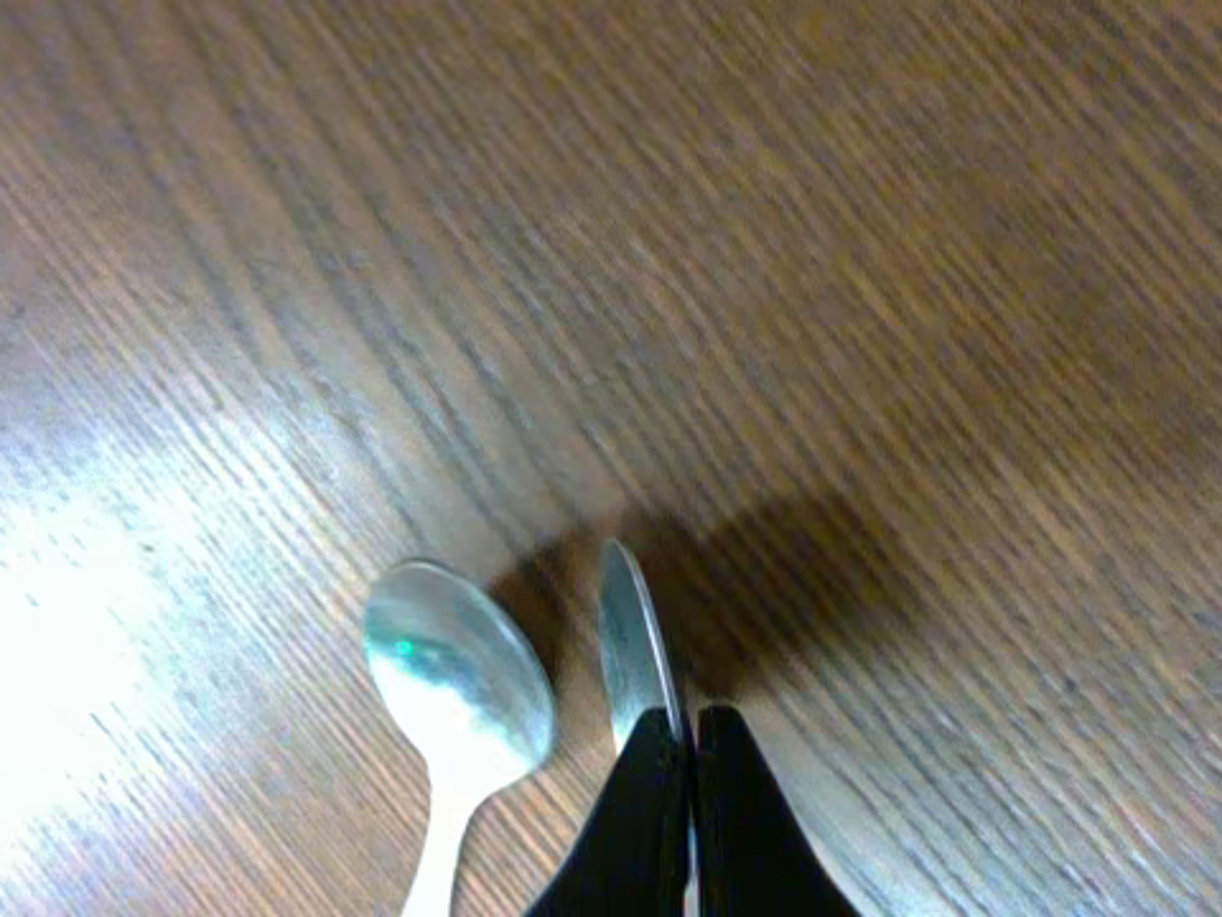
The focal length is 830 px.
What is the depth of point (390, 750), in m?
0.118
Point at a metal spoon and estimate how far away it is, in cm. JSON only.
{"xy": [456, 673], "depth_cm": 10.4}
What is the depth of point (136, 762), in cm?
13.0
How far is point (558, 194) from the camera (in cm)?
10.3
